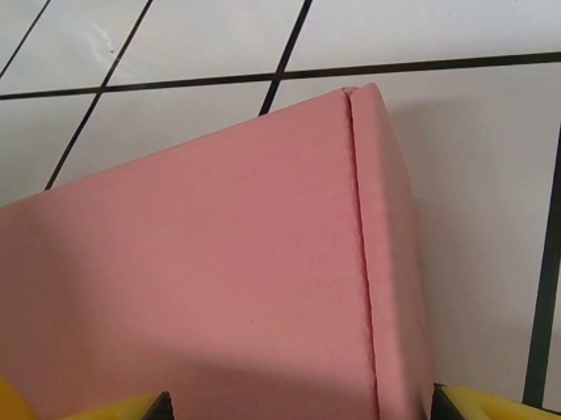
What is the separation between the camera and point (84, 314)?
12.3 centimetres

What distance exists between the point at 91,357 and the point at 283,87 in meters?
0.119

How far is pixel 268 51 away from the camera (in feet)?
0.683

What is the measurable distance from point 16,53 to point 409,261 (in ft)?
0.972

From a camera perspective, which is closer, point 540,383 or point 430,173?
point 540,383

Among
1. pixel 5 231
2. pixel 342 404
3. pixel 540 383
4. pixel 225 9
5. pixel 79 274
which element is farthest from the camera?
pixel 225 9

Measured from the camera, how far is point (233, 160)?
0.124 m

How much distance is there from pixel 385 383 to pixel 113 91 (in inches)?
8.02

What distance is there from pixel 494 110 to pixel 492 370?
7.4cm

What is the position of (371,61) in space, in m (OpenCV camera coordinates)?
(0.031, -0.051, 0.181)

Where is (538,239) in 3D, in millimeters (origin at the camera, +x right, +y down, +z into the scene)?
(63, 7, 125)

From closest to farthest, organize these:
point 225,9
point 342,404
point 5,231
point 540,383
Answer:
1. point 342,404
2. point 540,383
3. point 5,231
4. point 225,9

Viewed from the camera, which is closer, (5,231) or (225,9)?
(5,231)

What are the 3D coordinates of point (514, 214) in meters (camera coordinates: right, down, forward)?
(0.060, 0.001, 0.131)

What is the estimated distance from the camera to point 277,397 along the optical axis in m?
0.093

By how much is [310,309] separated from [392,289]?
1.6cm

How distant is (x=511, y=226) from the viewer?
130 mm

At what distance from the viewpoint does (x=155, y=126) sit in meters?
0.217

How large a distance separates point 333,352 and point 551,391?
53 mm

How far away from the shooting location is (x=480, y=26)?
0.167 meters

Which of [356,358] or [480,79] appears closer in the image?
[356,358]

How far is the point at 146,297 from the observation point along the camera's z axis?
0.117 m

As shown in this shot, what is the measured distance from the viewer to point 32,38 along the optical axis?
31.5 centimetres
